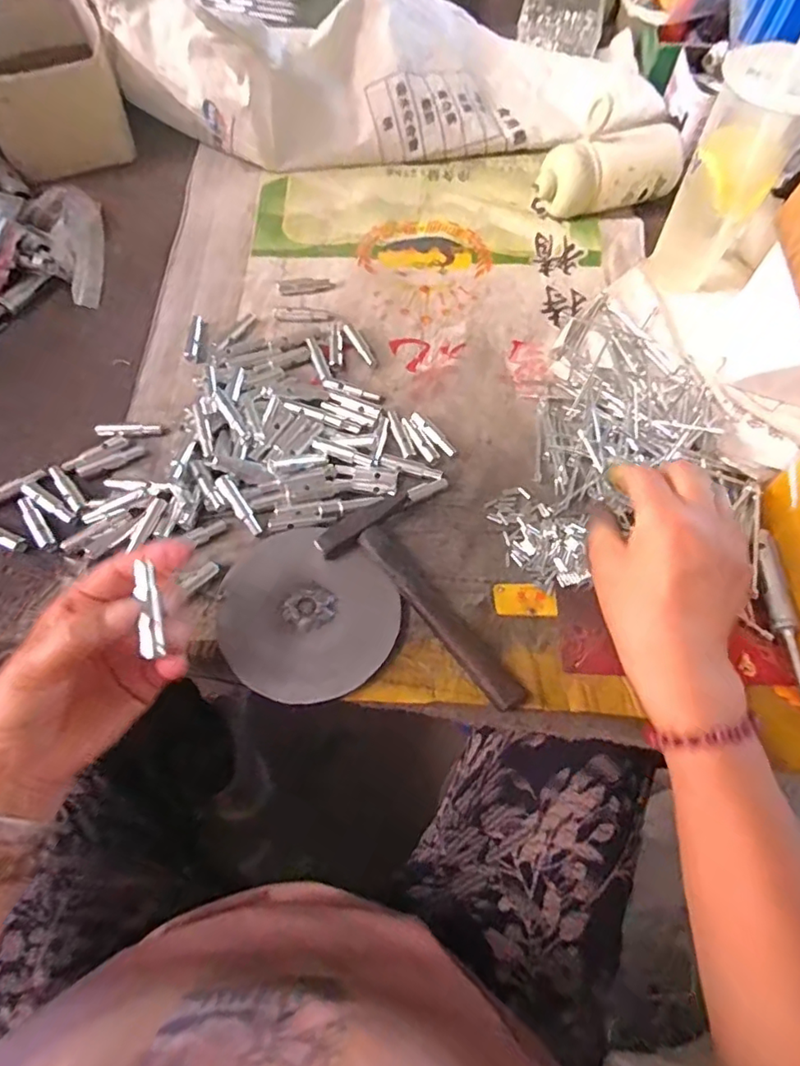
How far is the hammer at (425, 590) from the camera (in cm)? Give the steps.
Edge pixels: (416, 484), (501, 711)
Physical size parallel to the image plane ≈ 17.0 cm
Size in pixels = sqrt((501 - 416)^2 + (711 - 484)^2) = 242 px
Focal length ≈ 570 px
Distance = focal length * physical size / size in pixels = 570 * 17.0 / 242 = 40.0 cm
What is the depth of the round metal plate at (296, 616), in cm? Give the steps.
Edge pixels: (215, 619), (401, 619)
Physical size parallel to the image plane ≈ 13.0 cm
Size in pixels = 401 - 215 = 186 px
Distance = focal length * physical size / size in pixels = 570 * 13.0 / 186 = 39.8 cm
